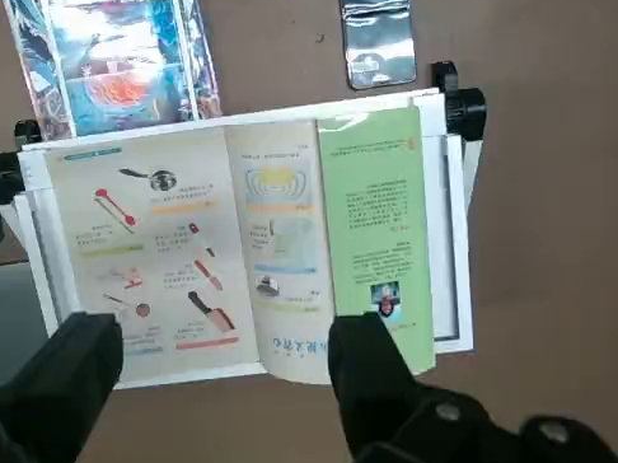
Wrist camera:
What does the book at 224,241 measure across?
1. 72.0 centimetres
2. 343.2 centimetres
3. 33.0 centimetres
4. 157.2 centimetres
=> 3
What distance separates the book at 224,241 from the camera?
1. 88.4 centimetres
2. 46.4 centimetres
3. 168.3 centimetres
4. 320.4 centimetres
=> 2
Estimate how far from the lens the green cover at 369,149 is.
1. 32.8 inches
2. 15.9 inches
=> 2
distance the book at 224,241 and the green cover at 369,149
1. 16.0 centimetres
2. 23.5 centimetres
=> 1
